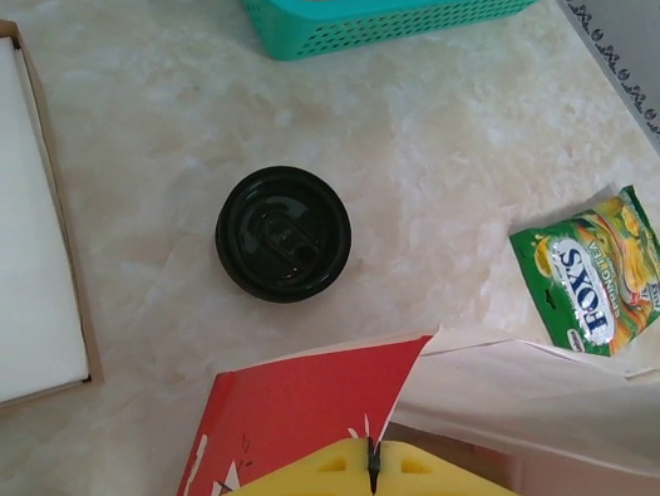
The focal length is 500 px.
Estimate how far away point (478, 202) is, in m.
0.443
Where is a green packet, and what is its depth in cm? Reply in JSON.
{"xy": [599, 273], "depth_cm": 43.8}
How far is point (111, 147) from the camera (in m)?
0.333
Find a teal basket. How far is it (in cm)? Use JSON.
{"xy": [392, 8], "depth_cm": 31.5}
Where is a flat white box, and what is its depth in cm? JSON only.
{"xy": [21, 220], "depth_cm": 26.4}
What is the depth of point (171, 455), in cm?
31.2
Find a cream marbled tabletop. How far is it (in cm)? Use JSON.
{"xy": [456, 145], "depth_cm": 44.5}
